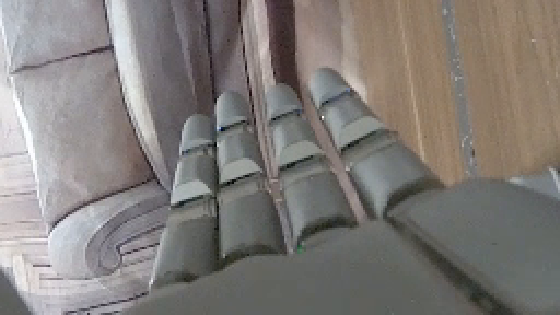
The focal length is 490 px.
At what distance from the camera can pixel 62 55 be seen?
569 mm

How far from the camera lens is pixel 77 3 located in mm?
564

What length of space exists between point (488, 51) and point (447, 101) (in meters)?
0.077

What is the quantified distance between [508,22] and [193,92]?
1.278ft

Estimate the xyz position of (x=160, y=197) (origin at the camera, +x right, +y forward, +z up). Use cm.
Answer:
(-15.7, 61.1, -4.7)

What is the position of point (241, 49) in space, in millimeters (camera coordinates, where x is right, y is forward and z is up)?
(-54, 624, 129)

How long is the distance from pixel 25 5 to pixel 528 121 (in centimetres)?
55.6

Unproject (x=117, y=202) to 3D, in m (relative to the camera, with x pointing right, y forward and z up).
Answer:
(-0.209, 0.589, -0.052)

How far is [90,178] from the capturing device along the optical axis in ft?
1.908

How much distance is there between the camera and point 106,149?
580 millimetres

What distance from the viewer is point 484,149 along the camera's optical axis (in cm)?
35.4

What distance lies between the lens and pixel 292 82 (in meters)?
0.633

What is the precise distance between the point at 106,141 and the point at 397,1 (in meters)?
0.359

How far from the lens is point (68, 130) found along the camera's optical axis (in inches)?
22.61

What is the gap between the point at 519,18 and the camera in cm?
28.8

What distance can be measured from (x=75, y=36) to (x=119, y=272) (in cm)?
28.1

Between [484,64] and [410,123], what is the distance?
0.163 m

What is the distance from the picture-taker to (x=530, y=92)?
0.291 m
